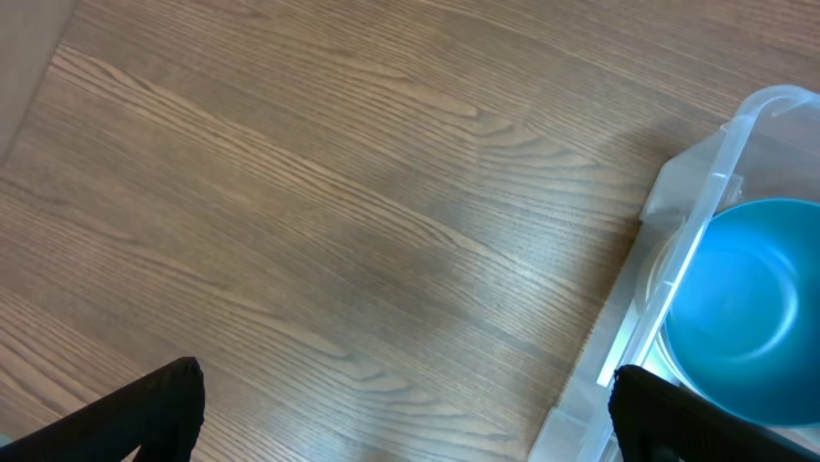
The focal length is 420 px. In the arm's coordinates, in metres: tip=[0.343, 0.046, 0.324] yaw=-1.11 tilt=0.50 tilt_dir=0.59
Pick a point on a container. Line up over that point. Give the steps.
Container: at (756, 162)
Going straight down, the gripper lands at: (432, 279)
Gap right in the image ≈ 0.286 m
Gap up in the image ≈ 0.111 m
Image right, in the arm's axes = (cos(yaw), sin(yaw)) = (cos(-1.11), sin(-1.11)) = (0.445, -0.896)
Image up, in the arm's axes = (-sin(yaw), cos(yaw)) = (0.896, 0.445)
Move = gap right × image right + gap up × image up = 0.286 × (0.445, -0.896) + 0.111 × (0.896, 0.445) = (0.227, -0.207) m
New position = tip + move = (0.343, 0.046) + (0.227, -0.207) = (0.570, -0.161) m
Length of the move = √(0.227² + (-0.207)²) = 0.307 m
Lined up to begin with (within 0.02 m)? 0.307 ≥ 0.02, so no
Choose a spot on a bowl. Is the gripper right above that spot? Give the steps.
Bowl: at (741, 325)
Going straight down, the gripper lands at: (432, 279)
Gap right in the image ≈ 0.277 m
Gap up in the image ≈ -0.034 m
Image right, in the arm's axes = (cos(yaw), sin(yaw)) = (cos(-1.11), sin(-1.11)) = (0.445, -0.896)
Image up, in the arm's axes = (-sin(yaw), cos(yaw)) = (0.896, 0.445)
Move = gap right × image right + gap up × image up = 0.277 × (0.445, -0.896) + (-0.034) × (0.896, 0.445) = (0.093, -0.263) m
New position = tip + move = (0.343, 0.046) + (0.093, -0.263) = (0.436, -0.217) m
Length of the move = √(0.093² + (-0.263)²) = 0.279 m
Lined up (within 0.02 m)? 0.279 ≥ 0.02, so no
